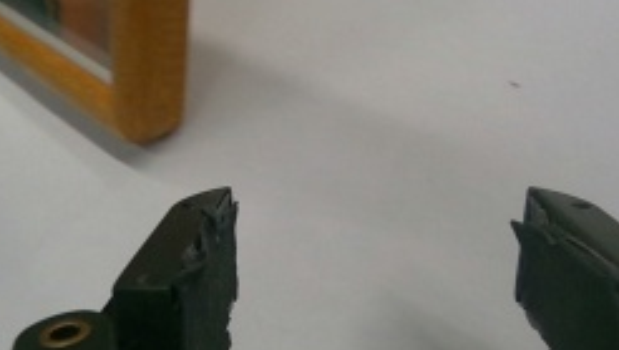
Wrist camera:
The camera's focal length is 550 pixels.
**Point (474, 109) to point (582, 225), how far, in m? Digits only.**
0.102

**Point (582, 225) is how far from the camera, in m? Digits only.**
0.081

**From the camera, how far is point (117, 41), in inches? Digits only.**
6.5

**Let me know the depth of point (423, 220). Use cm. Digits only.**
15.4

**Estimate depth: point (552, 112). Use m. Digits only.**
0.172

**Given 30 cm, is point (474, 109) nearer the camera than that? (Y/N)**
Y.

